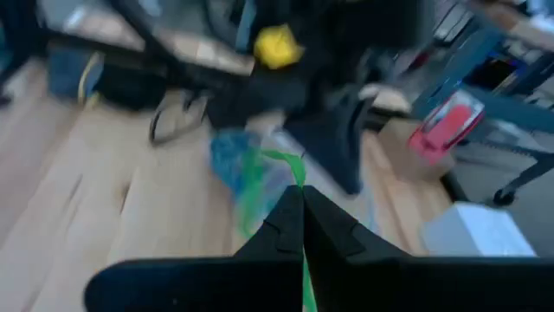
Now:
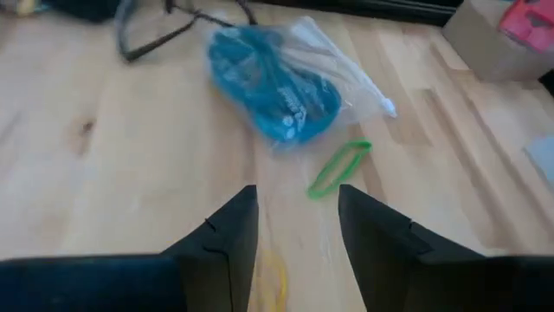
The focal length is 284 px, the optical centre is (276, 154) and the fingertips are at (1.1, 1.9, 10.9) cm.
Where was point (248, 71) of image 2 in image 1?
[236, 166]
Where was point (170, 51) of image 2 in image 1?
[183, 140]
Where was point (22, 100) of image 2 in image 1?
[85, 165]
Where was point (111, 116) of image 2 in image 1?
[141, 184]
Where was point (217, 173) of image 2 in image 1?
[207, 235]
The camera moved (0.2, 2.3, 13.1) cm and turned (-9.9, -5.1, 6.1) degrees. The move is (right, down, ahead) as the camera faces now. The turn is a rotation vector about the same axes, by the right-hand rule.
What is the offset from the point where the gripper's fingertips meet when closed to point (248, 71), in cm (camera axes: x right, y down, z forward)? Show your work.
Match in image 1: (236, 166)
Lens distortion: small
With the camera's turn undone = (236, 166) rotated by (9.9, 5.1, -6.1) degrees = (260, 120)
Parallax in y = 120 − 71 = 49 px
Pixels from centre = 120 − 154 = -34 px
Depth = (focal length × move down − pixels from centre × move ahead) / parallax = (284 × 2.3 − (-34) × 13.1) / 49 = (653.2 − (-445.4)) / 49 = 1098.6 / 49 = 22.4 cm
Right of the camera = (x − centre x) × depth / focal length = (248 − 276) × 22.4 / 284 = -2.2 cm
Down from the camera = (y − centre y) × depth / focal length = (71 − 154) × 22.4 / 284 = -6.5 cm
From the fingertips = (right, down, depth) − fingertips = (-2.2, -6.5, 22.4) − (1.1, 1.9, 10.9) = (-3.3, -8.4, 11.5) cm
If I closed now, would that point be between the fingertips? no
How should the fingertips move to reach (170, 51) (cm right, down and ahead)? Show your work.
Match in image 1: (183, 140)
Lens distortion: small
With the camera's turn undone = (183, 140) rotated by (9.9, 5.1, -6.1) degrees = (205, 100)
Parallax in y = 100 − 51 = 49 px
Pixels from centre = 100 − 154 = -54 px
Depth = (focal length × move down − pixels from centre × move ahead) / parallax = (284 × 2.3 − (-54) × 13.1) / 49 = (653.2 − (-707.4)) / 49 = 1360.6 / 49 = 27.8 cm
Right of the camera = (x − centre x) × depth / focal length = (170 − 276) × 27.8 / 284 = -10.4 cm
Down from the camera = (y − centre y) × depth / focal length = (51 − 154) × 27.8 / 284 = -10.1 cm
From the fingertips = (right, down, depth) − fingertips = (-10.4, -10.1, 27.8) − (1.1, 1.9, 10.9) = (-11.5, -12.0, 16.9) cm
If I closed now, would that point be between the fingertips? no
